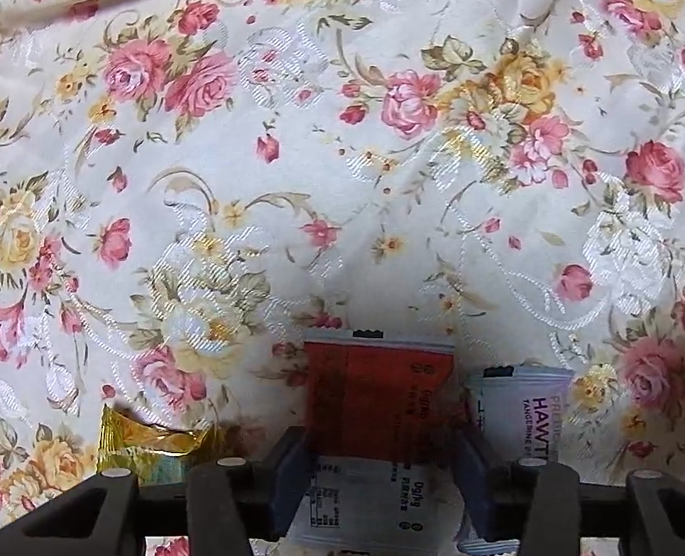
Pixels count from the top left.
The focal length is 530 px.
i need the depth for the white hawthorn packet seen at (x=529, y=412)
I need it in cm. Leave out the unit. 16.0
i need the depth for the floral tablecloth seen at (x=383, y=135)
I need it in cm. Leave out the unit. 17.9
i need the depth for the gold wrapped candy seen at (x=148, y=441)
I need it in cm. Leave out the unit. 16.8
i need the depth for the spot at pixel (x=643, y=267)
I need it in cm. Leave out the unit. 17.1
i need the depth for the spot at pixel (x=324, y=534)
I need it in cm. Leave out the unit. 16.7
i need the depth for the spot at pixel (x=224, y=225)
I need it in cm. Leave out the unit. 17.9
